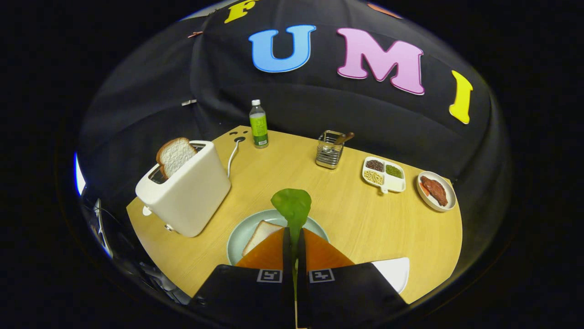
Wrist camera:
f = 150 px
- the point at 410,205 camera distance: 0.34 meters
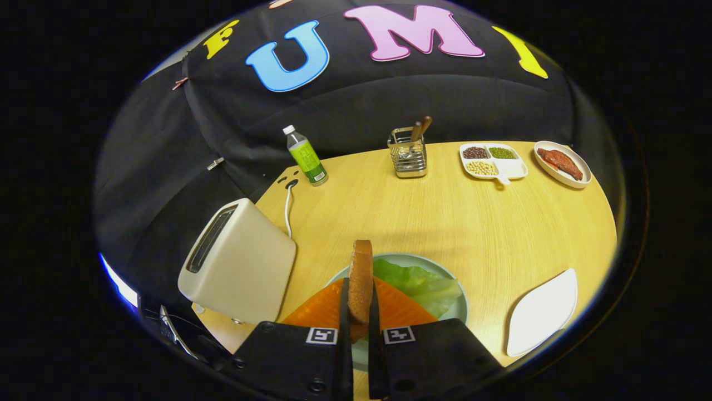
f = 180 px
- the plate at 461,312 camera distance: 0.16 meters
